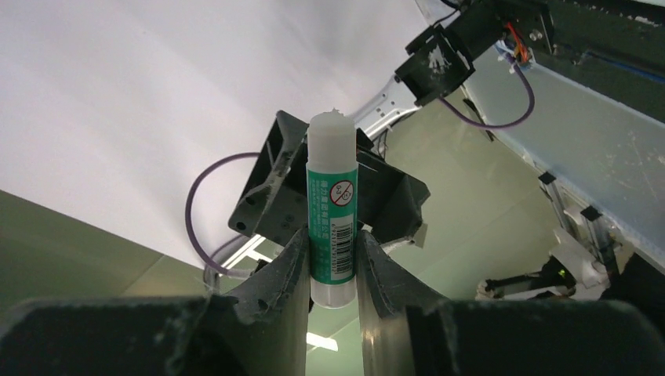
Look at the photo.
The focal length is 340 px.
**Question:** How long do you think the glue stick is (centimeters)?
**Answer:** 7 cm.

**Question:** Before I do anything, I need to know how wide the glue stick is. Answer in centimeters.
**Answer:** 2 cm.

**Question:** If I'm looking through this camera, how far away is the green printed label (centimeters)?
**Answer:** 12 cm.

